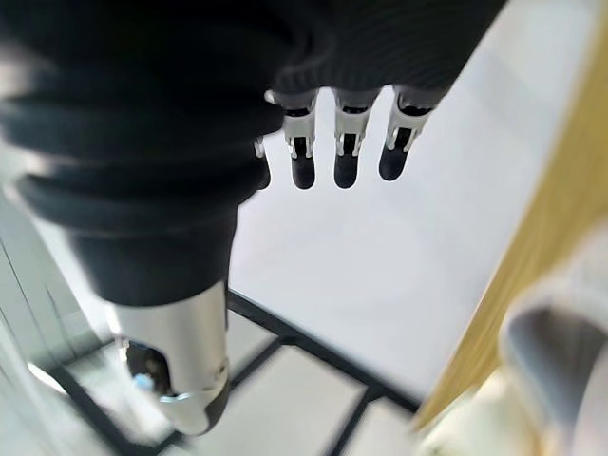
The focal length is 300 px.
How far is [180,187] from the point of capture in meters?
0.05

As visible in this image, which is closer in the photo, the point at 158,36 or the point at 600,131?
the point at 158,36

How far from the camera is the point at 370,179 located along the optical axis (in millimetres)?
411

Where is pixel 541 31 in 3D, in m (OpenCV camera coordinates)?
(0.230, -0.196, 0.266)

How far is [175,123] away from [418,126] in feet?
0.46

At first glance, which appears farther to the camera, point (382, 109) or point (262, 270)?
point (262, 270)

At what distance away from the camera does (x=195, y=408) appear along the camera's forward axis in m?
0.07

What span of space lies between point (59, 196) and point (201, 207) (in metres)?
0.02

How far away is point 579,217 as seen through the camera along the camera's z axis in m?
0.26

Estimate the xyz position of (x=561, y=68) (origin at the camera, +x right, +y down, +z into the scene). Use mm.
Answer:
(248, -162, 267)

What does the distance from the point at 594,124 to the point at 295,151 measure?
264 mm

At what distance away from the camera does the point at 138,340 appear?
6.1 centimetres

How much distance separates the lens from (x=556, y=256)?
28.3 cm

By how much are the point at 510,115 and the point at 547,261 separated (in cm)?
15.1

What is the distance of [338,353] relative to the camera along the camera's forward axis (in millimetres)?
550

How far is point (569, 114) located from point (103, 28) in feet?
1.13

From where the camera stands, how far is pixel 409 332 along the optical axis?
1.491ft

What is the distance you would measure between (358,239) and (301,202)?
11.3 centimetres

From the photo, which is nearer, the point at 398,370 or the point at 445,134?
the point at 445,134

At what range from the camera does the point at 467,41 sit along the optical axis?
0.06 m

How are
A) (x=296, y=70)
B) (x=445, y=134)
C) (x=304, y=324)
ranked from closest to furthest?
1. (x=296, y=70)
2. (x=445, y=134)
3. (x=304, y=324)

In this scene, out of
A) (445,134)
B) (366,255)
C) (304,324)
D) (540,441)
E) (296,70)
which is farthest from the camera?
(304,324)

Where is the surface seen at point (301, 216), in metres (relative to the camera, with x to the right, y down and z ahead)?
(0.015, -0.047, 0.500)
